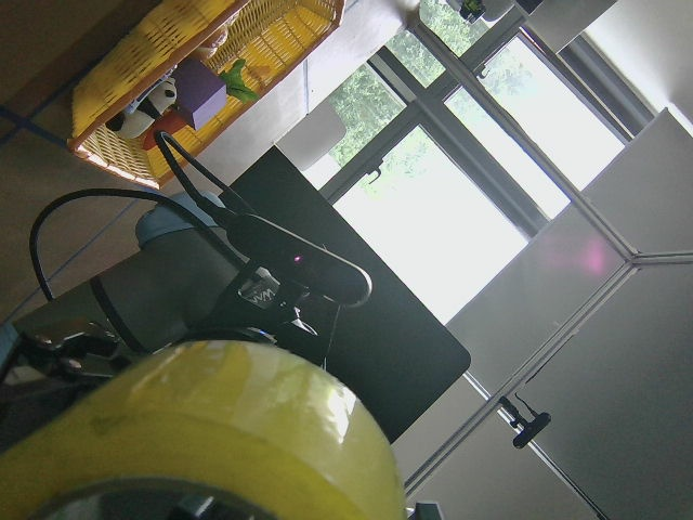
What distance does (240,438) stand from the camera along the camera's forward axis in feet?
0.534

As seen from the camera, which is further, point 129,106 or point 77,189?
point 77,189

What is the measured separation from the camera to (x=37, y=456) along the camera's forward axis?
0.540ft

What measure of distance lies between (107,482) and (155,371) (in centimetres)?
3.7

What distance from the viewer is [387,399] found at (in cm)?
233.9

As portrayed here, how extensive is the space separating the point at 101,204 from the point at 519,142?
108.0 centimetres

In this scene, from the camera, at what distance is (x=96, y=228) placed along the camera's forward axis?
89.8 centimetres

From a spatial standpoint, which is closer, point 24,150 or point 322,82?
point 24,150

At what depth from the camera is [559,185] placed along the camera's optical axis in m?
1.394

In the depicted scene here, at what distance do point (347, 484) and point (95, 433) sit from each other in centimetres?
8.5

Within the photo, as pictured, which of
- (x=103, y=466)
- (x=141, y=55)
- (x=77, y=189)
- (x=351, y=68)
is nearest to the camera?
(x=103, y=466)

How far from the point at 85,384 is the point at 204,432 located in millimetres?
55

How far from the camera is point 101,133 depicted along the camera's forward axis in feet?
1.990

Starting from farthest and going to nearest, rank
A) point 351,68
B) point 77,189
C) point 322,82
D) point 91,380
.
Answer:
point 351,68 → point 322,82 → point 77,189 → point 91,380

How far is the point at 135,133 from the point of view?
0.604 metres

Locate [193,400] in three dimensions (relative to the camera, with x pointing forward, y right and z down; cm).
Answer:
(16.4, -5.0, 4.5)

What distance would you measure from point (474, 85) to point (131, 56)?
1062mm

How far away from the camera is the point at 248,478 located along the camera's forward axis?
0.521ft

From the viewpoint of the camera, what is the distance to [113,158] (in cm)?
61.5

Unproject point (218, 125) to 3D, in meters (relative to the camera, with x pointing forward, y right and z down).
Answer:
(0.790, -0.202, -0.216)

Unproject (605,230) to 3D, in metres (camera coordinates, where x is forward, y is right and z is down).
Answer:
(1.397, 0.718, -0.091)

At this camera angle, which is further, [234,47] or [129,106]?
[234,47]

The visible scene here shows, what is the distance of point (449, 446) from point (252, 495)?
130.5cm
